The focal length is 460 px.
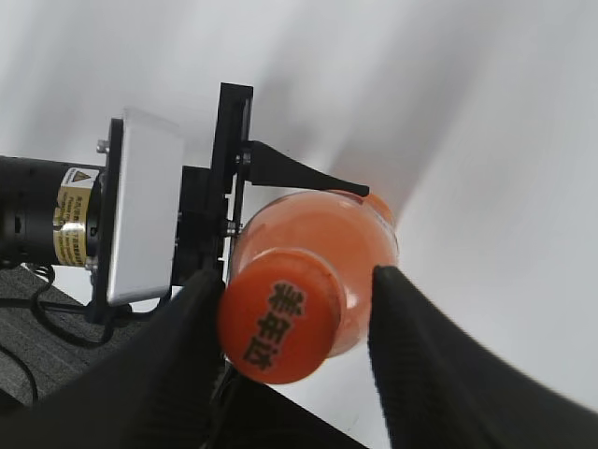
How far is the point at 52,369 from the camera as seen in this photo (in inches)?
48.72

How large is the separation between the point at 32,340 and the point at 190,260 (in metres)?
1.269

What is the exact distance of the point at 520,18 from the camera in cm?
30.7

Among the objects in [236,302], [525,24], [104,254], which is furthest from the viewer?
[525,24]

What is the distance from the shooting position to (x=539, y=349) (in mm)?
316

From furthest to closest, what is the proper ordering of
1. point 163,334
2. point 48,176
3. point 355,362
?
point 355,362
point 48,176
point 163,334

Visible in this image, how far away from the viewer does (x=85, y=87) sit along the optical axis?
0.386 metres

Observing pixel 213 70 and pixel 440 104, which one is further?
pixel 213 70

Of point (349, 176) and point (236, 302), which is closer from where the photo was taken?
point (236, 302)

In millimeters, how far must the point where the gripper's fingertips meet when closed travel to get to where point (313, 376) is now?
257

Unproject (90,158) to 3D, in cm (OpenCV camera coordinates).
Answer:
(-17.8, -4.1, 38.9)

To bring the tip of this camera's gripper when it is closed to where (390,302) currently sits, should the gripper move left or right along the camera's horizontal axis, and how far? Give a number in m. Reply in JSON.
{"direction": "right", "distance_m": 0.020}

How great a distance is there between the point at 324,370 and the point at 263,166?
0.606 feet

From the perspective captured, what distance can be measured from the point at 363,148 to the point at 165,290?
20.1 centimetres

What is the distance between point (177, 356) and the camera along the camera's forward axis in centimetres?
8.1

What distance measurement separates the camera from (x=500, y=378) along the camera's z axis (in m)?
0.072

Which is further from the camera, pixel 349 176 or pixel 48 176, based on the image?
pixel 349 176

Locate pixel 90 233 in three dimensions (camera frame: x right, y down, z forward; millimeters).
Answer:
(-105, 13, 230)

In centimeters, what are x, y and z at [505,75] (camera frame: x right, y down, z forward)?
(13.7, -8.9, 31.1)

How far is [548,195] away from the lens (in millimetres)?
309

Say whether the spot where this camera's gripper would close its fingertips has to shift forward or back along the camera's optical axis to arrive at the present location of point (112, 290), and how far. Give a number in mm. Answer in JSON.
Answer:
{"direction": "forward", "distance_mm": 46}

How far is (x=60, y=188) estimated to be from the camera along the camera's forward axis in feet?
0.754

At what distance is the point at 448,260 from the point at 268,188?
0.469ft

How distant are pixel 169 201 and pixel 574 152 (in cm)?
26.6

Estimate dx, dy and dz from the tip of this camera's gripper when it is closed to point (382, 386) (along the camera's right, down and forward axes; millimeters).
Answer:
(20, 16, -14)

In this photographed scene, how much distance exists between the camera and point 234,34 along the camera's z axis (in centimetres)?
35.3

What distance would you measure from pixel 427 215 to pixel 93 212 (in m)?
0.217
